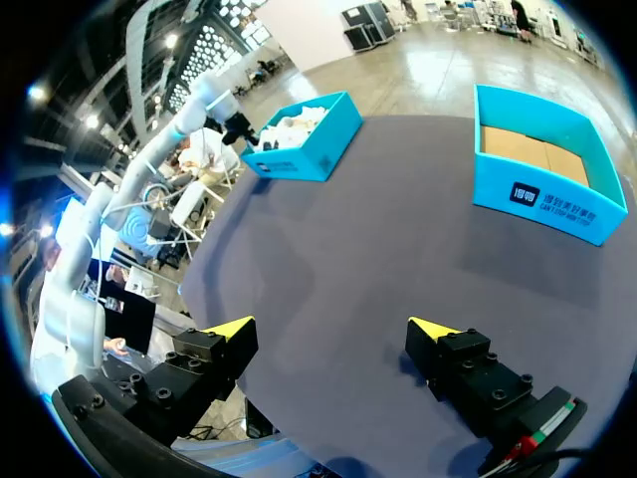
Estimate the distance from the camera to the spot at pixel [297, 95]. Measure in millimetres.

3475

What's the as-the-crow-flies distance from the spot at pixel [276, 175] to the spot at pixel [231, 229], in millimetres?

274

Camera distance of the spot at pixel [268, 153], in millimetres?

586

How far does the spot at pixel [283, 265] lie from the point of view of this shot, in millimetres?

539

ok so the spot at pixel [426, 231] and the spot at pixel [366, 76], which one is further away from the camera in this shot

spot at pixel [366, 76]

